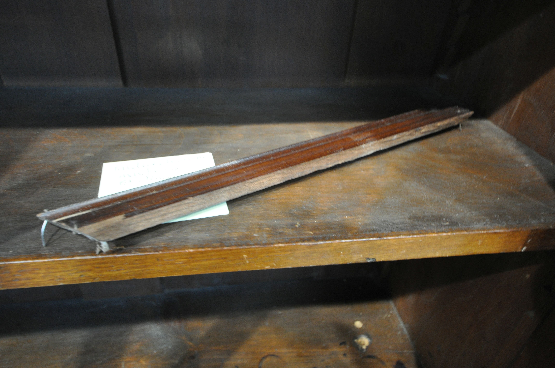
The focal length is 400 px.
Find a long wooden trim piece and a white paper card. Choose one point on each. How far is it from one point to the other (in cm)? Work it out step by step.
Long wooden trim piece: at (243, 177), depth ≈ 43.2 cm
White paper card: at (155, 174), depth ≈ 45.5 cm
Gap in the image plane ≈ 10.3 cm
Depth gap = 45.5 − 43.2 = 2.3 cm
Total distance = √(gap in the image plane² + depth gap²) = √(10.3² + 2.3²) = 10.6 cm
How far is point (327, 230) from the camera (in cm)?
40.1
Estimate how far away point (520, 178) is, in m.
0.494
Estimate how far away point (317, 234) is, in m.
0.395
